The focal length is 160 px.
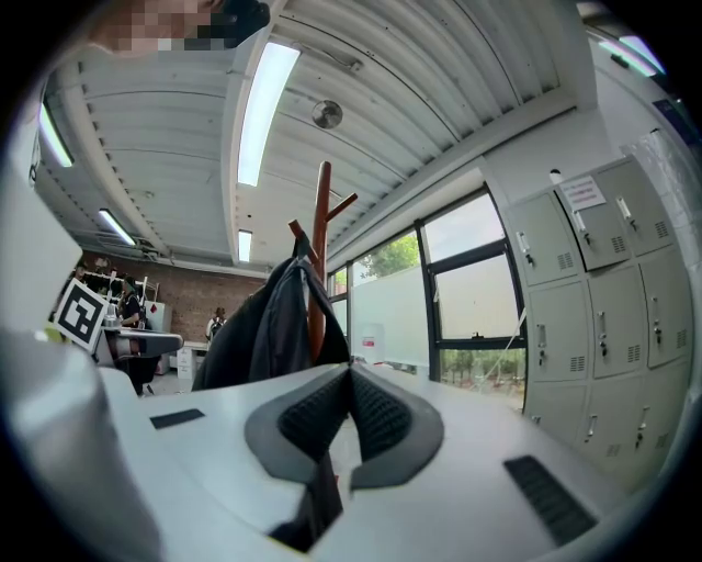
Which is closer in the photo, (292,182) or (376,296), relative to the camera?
(292,182)

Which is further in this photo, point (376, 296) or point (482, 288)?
point (376, 296)

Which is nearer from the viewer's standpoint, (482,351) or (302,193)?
(482,351)

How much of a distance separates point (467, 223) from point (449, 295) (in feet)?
2.74

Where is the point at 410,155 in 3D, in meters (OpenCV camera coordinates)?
(0.637, -1.370, 1.498)

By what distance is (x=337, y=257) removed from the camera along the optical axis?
3.40 m

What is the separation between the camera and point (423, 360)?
70.35 inches

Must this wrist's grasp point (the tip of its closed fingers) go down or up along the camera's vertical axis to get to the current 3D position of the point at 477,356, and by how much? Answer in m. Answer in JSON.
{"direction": "down", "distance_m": 0.720}

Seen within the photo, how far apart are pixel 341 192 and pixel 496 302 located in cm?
217.7

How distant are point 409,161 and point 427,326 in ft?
6.20

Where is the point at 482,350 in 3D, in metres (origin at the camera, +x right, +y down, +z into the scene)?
(1.293, 0.700, 1.329)

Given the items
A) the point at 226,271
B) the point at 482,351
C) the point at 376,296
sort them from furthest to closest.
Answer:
the point at 226,271 > the point at 376,296 > the point at 482,351

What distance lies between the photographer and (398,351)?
2126mm

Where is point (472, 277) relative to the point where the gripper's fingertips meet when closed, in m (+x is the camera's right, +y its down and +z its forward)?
(1.227, -0.088, 1.365)

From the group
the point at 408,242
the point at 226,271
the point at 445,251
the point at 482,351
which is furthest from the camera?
the point at 226,271

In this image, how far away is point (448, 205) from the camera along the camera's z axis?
175.7 centimetres

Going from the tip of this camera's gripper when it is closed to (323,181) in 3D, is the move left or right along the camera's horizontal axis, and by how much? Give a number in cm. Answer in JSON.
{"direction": "left", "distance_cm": 7.0}

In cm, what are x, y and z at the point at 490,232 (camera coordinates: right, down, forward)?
(138.6, -48.6, 133.8)

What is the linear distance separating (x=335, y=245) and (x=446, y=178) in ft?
7.49

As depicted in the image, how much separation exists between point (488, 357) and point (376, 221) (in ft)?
7.24

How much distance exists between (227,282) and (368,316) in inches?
142.67

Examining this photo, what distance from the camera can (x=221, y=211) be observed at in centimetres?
203.8

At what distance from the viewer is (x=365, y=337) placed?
70.01 inches

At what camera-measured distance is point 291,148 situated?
1.38 metres

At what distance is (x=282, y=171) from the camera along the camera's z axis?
1.64 m

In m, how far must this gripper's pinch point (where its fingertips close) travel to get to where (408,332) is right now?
2.16

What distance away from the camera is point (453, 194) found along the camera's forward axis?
159.6cm
